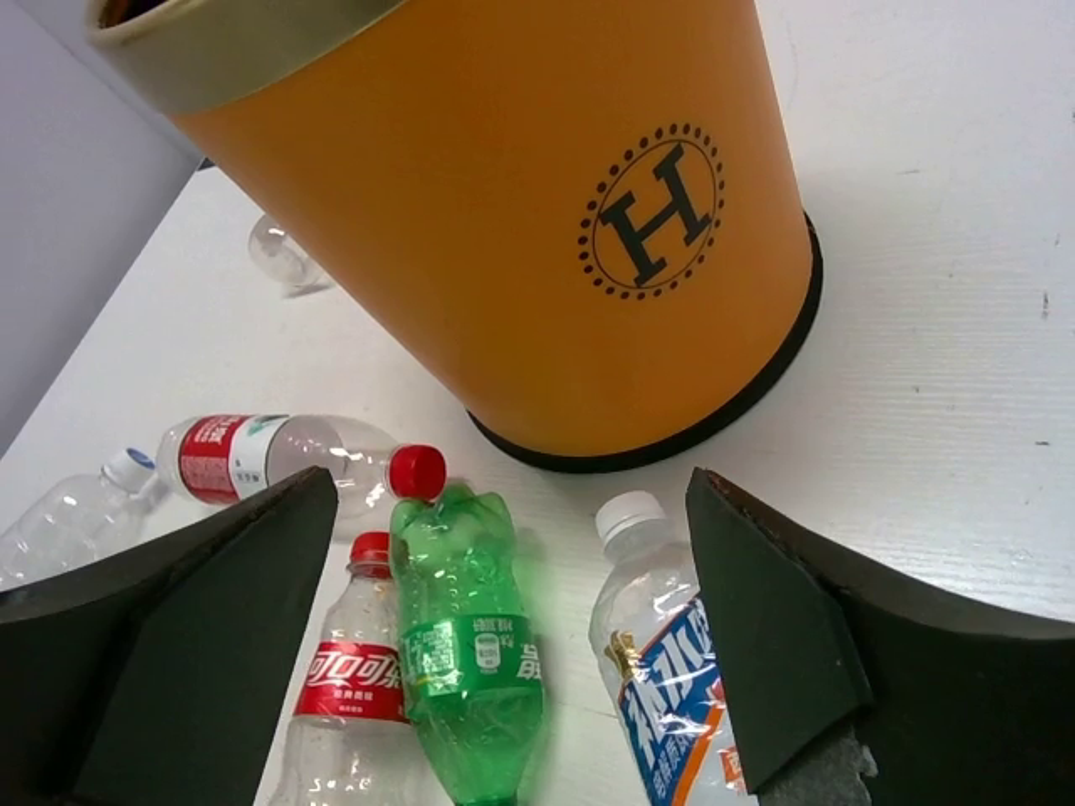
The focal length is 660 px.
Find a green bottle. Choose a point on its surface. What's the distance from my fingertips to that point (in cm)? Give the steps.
Where the fingertips would meet: pixel (510, 486), depth ≈ 14.9 cm
Green bottle: pixel (467, 650), depth ≈ 27.5 cm
Forward = object depth − fingertip depth = 27.5 − 14.9 = 12.6 cm
Right of the fingertips ≈ -2.3 cm
Down from the fingertips ≈ 8.3 cm
Straight-line distance = √(forward² + right² + down²) = √(12.6² + (-2.3)² + 8.3²) = 15.3 cm
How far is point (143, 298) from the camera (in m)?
0.749
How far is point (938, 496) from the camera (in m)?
0.274
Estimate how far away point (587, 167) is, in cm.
21.6
